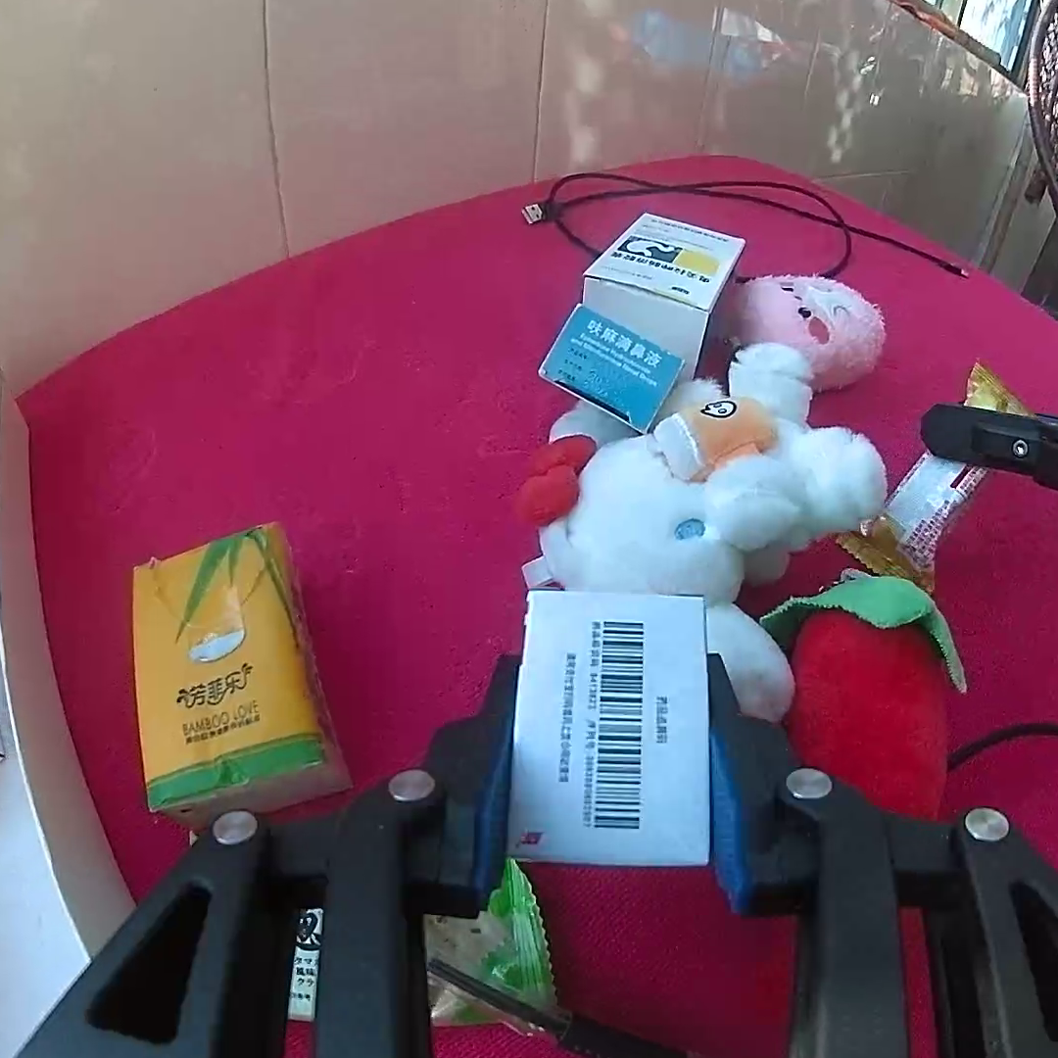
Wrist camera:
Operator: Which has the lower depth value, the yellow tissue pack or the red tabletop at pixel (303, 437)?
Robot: yellow tissue pack
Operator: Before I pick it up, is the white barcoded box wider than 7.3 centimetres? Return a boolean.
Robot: False
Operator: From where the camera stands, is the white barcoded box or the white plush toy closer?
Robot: white barcoded box
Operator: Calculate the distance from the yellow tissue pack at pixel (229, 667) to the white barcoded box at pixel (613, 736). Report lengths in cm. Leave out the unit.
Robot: 9.9
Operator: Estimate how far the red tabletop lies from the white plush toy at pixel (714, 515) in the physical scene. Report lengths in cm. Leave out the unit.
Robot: 16.4
